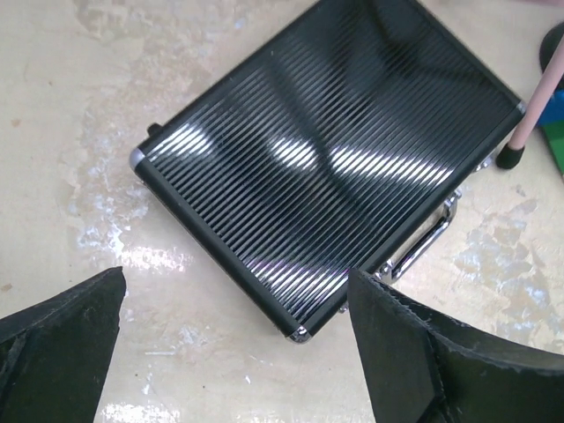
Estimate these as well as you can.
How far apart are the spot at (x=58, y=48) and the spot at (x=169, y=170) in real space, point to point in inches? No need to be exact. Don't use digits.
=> eight inches
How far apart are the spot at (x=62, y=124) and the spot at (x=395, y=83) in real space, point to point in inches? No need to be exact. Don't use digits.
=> twelve inches
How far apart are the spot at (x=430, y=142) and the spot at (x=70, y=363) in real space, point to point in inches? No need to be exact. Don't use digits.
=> twelve inches
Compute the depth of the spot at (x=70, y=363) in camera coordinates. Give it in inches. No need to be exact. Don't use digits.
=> four inches
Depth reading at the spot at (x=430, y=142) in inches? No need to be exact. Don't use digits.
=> thirteen inches
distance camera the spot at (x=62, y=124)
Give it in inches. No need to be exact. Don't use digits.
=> fourteen inches
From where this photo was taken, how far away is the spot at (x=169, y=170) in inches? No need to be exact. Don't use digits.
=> eleven inches
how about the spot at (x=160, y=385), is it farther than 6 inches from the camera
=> yes
